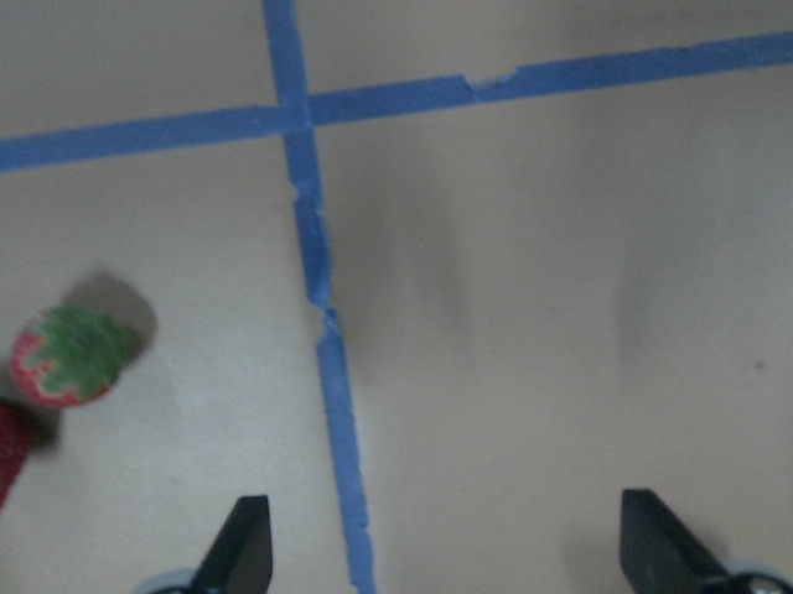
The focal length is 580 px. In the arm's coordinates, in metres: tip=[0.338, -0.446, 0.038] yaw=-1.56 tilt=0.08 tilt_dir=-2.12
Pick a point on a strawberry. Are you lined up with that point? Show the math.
Strawberry: pixel (70, 355)
Where the gripper would land: (425, 443)
Error right in the picture ≈ -0.105 m
Error up in the picture ≈ 0.043 m
Picture right, in the arm's axes = (cos(yaw), sin(yaw)) = (cos(-1.56), sin(-1.56)) = (0.011, -1.000)
Picture up, in the arm's axes = (-sin(yaw), cos(yaw)) = (1.000, 0.011)
Move = error right × picture right + error up × picture up = -0.105 × (0.011, -1.000) + 0.043 × (1.000, 0.011) = (0.042, 0.105) m
Target = tip + move = (0.338, -0.446) + (0.042, 0.105) = (0.380, -0.341) m
Distance to move = √(0.042² + 0.105²) = 0.113 m
Lined up (within 0.02 m)? 0.113 ≥ 0.02, so no
